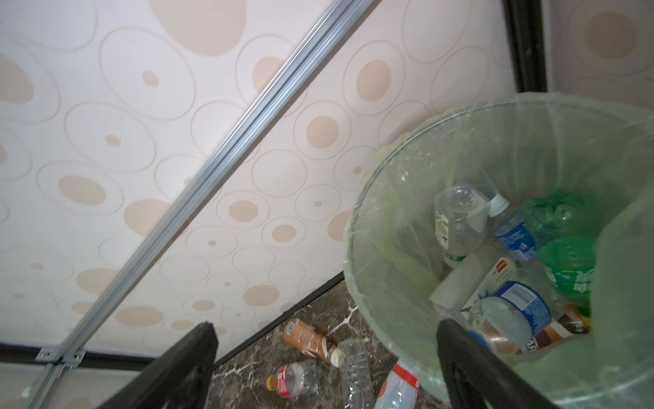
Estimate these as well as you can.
what is distance between pixel 205,297 and the green bottle at 566,261
No need to be exact. Answer in a sentence.
Answer: I'd say 726 millimeters.
what is distance between pixel 148,78 and pixel 477,146
No need to be exact. Answer in a sentence.
Answer: I'd say 434 millimeters.
what is distance between pixel 576,67 and pixel 213,311
No need to be exact. Answer in a sentence.
Answer: I'd say 917 millimeters.
